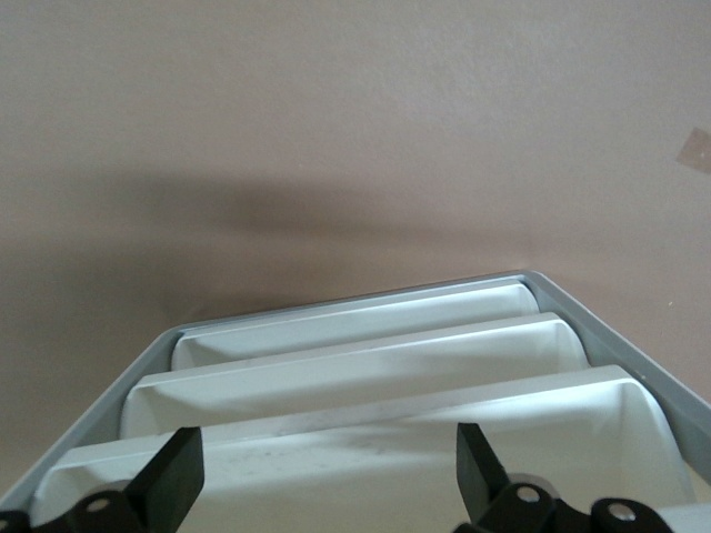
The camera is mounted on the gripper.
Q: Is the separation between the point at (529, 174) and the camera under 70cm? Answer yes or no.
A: Yes
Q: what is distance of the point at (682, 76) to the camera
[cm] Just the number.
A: 27.8
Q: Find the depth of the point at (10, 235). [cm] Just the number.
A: 30.5
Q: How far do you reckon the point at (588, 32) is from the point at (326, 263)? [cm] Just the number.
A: 22.8
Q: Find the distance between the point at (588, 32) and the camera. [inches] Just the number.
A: 10.6
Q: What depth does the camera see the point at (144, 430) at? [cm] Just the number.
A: 23.8
